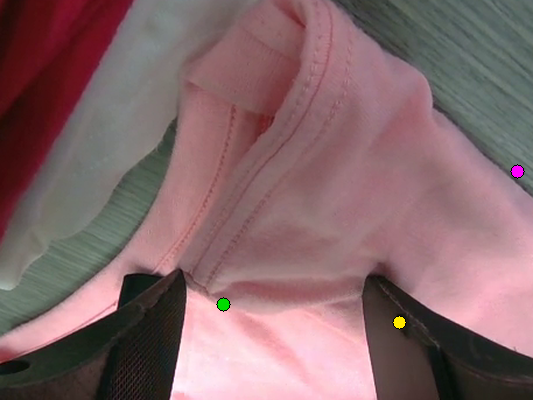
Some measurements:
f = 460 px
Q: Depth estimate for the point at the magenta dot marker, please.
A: Looks like 0.126 meters.
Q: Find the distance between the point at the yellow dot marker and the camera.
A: That's 0.103 meters.
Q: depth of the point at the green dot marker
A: 0.147 meters from the camera.
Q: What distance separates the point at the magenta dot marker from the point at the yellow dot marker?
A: Approximately 0.059 meters.
